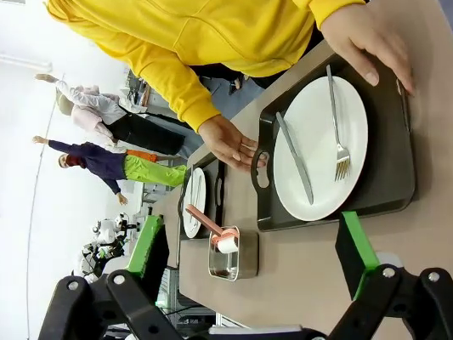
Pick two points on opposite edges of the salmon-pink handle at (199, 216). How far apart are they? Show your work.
Real size ≈ 10.7 cm
Opposite edges: (187, 206), (221, 233)
Apparent size = √((221 - 187)² + (233 - 206)²) = 43 px
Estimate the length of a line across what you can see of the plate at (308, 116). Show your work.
Real size ≈ 25.4 cm
Opposite edges: (300, 218), (340, 78)
Apparent size = √((340 - 300)² + (218 - 78)²) = 146 px
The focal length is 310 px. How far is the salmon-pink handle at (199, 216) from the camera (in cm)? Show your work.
Distance = focal length × real size / apparent size = 310 × 10.7 / 43 = 77.1 cm
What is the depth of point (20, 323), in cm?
302.9
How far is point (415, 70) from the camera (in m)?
0.392
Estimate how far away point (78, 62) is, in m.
4.467
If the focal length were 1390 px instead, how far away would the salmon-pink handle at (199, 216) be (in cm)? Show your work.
Distance = focal length × real size / apparent size = 1390 × 10.7 / 43 = 345.9 cm
